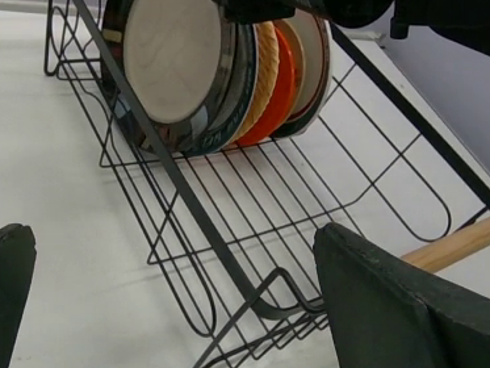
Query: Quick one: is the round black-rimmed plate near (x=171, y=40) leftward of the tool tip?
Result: Yes.
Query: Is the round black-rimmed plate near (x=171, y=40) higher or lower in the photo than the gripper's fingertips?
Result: Higher.
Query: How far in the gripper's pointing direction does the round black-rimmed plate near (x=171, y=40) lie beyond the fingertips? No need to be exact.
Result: 35 cm.
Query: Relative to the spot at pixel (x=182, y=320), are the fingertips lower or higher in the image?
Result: Higher.
